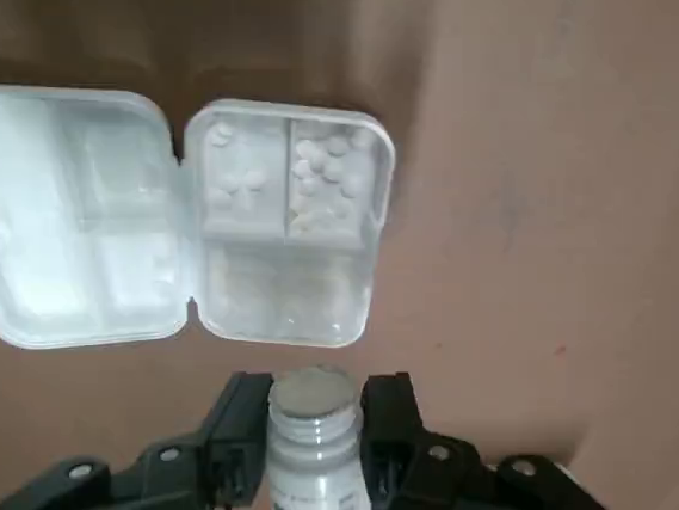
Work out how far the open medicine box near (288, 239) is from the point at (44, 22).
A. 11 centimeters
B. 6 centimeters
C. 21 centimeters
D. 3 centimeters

A.

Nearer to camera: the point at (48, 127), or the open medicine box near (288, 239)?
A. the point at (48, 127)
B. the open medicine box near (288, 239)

A.

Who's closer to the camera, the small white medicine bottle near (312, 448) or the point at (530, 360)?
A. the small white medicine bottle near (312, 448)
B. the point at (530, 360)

A.

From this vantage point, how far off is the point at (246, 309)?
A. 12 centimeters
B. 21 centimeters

B.

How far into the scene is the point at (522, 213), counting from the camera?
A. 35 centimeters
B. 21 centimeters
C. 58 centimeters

B.

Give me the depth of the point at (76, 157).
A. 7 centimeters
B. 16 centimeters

B.

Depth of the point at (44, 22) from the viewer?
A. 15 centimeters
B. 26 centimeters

A.

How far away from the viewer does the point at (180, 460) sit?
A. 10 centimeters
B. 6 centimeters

A.

